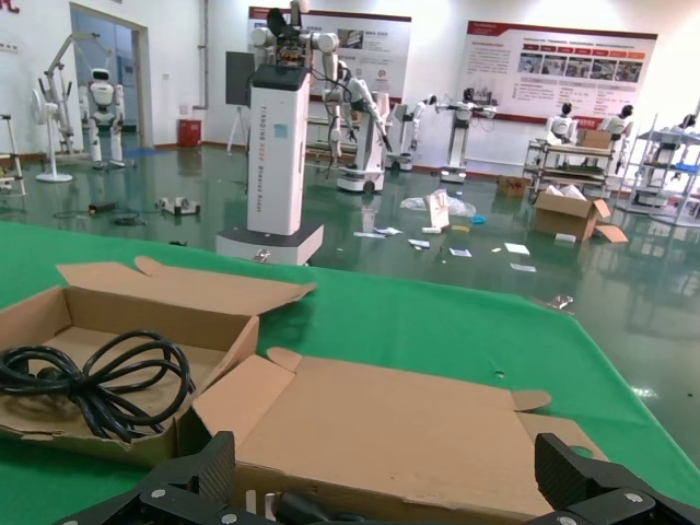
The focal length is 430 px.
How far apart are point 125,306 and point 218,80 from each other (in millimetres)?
7255

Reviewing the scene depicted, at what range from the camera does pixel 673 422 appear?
1.806m

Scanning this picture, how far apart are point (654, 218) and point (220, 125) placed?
6.653m

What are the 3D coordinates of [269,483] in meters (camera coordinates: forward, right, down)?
(0.277, -0.054, 0.143)

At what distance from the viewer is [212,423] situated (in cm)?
30.9

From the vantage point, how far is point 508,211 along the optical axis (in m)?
5.485

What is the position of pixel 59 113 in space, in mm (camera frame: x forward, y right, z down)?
(5015, -3466, -1799)

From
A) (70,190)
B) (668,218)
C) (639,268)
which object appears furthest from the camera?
(668,218)

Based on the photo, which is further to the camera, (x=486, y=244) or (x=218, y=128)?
(x=218, y=128)

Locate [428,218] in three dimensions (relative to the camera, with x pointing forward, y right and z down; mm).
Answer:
(4718, 833, -515)

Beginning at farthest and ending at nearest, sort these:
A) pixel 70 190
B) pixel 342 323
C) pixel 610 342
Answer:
pixel 70 190 → pixel 610 342 → pixel 342 323

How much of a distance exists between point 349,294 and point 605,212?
476.3cm

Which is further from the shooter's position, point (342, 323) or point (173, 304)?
point (342, 323)

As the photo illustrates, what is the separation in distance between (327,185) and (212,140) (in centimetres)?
255.9

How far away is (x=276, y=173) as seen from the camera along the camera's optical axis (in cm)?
254.3

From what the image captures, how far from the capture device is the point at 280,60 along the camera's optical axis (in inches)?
100.07

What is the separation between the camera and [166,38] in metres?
6.183

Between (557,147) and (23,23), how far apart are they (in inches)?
260.82

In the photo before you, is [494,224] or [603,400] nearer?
[603,400]

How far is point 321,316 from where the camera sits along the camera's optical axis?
0.617 m

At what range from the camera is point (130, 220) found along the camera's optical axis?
11.916 ft

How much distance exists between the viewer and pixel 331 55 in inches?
108.25

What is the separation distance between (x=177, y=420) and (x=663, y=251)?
5.379m
